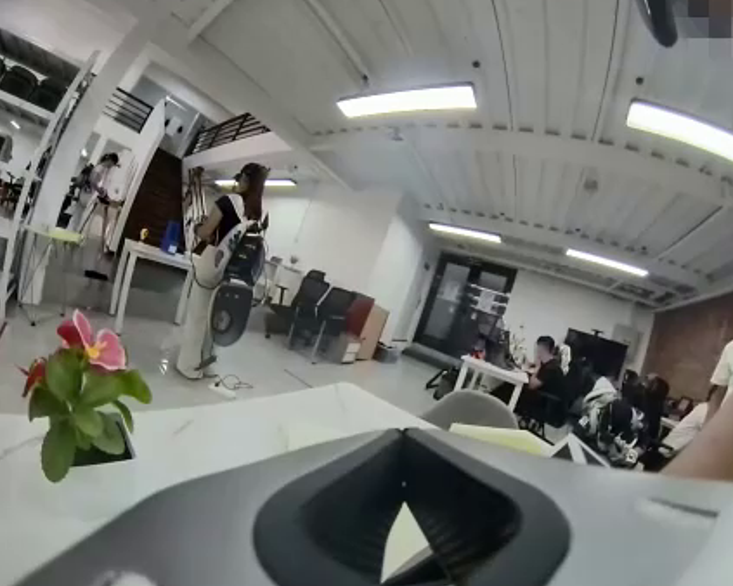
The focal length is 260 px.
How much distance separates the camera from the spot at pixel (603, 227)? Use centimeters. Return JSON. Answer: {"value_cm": 264.8}
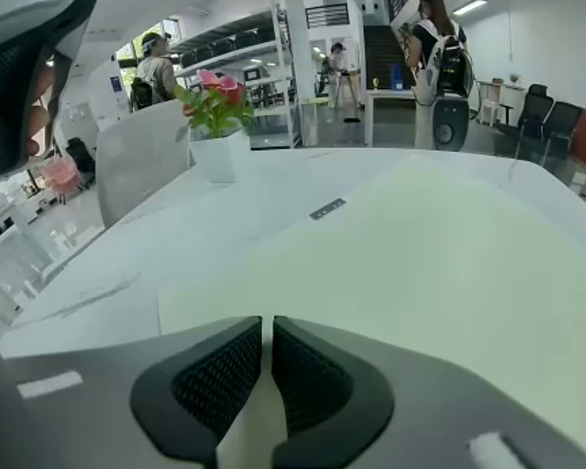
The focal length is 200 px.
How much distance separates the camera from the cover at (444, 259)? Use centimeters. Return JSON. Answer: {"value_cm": 14.6}
